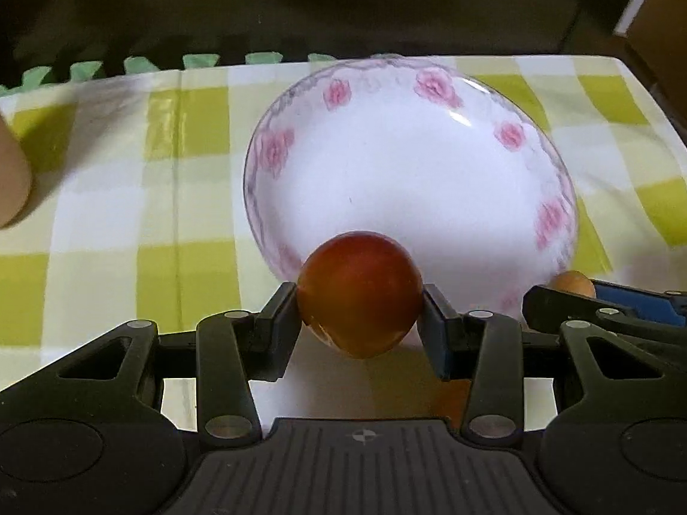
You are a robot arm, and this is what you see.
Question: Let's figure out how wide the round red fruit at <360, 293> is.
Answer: 0.040 m.

